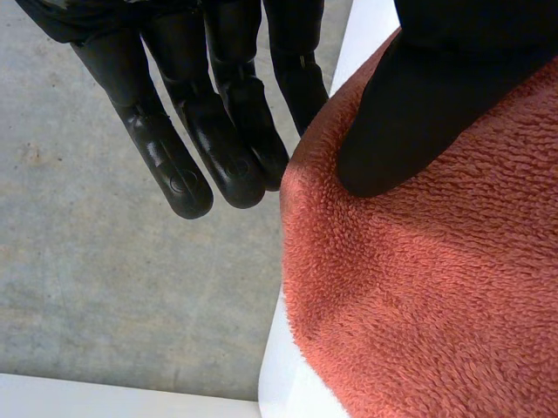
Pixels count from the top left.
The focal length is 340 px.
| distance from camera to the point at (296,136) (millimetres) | 574 |
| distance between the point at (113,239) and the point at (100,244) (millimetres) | 20 |
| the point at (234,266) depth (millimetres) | 566 |
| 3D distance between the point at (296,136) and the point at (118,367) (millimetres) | 471 |
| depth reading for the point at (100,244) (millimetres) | 518 |
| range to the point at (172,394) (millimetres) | 536 |
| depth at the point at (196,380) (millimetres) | 566 |
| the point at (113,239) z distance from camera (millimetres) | 522 |
